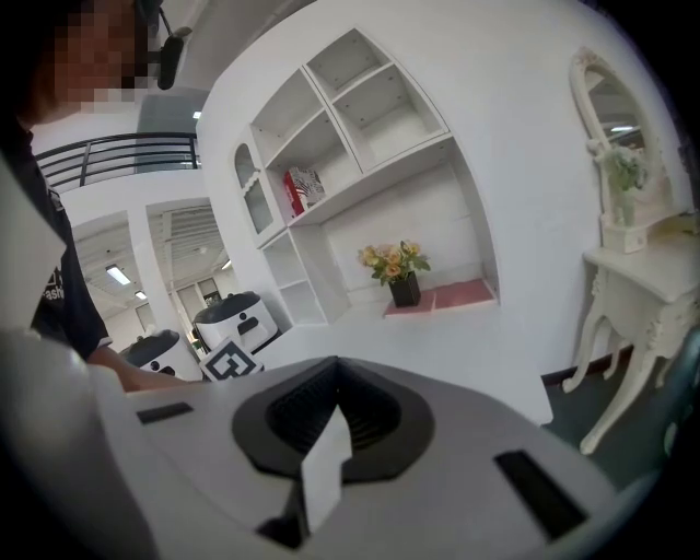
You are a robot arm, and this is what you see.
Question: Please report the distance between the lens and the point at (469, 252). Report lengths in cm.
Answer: 57.6 centimeters

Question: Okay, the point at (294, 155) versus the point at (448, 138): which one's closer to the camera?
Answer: the point at (448, 138)

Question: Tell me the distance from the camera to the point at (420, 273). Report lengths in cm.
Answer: 71.2 centimeters

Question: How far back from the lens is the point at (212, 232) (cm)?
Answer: 280.8 centimeters

